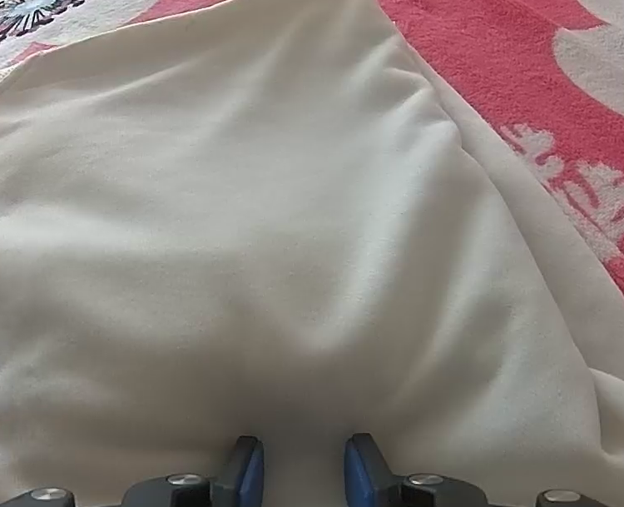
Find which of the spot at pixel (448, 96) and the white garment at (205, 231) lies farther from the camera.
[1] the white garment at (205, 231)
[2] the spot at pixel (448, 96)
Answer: 2
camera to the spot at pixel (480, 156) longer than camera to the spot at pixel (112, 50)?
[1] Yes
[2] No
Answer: 2
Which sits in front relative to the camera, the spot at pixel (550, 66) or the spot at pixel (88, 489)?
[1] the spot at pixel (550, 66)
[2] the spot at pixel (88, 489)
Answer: 2
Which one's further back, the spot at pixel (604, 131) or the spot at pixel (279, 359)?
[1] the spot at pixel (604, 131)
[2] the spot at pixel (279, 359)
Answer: 1
